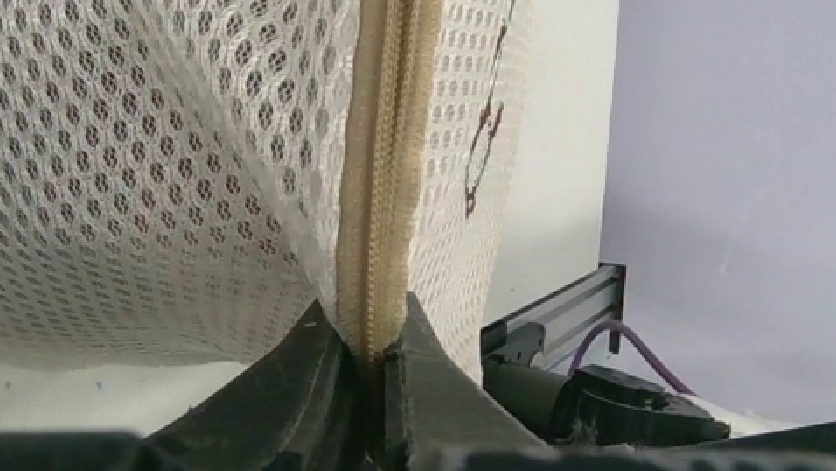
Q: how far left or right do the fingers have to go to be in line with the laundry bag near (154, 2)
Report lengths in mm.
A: That's 34 millimeters to the left.
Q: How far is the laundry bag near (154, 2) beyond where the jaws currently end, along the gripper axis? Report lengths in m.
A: Roughly 0.021 meters ahead of the tips.
